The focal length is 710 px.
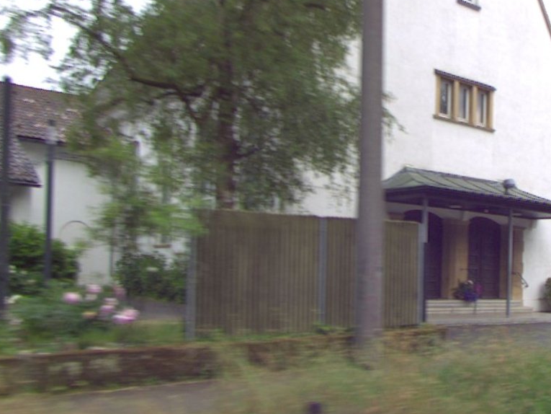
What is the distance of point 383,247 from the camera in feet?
31.9

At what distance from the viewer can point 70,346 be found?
8.47m

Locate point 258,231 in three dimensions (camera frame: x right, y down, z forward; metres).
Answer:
(-0.21, 0.33, 9.72)

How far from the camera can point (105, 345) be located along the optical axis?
28.1 feet

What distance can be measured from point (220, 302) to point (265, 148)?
3.07 metres

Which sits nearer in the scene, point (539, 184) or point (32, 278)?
point (32, 278)

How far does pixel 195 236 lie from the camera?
924 cm

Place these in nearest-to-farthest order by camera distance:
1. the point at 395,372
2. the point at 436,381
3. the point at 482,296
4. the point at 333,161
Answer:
the point at 395,372 → the point at 436,381 → the point at 333,161 → the point at 482,296

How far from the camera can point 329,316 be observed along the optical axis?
1027 centimetres

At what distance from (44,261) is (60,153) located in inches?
403

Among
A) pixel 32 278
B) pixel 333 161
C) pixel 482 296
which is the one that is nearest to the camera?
pixel 333 161

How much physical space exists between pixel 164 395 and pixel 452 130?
14.1 meters

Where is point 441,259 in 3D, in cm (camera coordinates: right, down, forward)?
(471, 140, 1980)

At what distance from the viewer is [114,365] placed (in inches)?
323

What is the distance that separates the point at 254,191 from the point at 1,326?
3869 mm

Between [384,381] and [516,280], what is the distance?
15643 mm

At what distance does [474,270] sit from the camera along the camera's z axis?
67.3ft

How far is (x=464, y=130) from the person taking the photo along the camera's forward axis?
20.0 metres

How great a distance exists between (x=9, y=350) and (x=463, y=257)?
560 inches

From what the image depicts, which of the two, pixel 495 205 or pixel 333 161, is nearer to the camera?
pixel 333 161

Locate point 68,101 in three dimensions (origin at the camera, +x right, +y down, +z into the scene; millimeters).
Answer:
(-2971, -1459, 11257)

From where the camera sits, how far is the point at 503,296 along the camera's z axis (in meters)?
20.9

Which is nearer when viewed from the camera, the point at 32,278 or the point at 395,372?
the point at 395,372
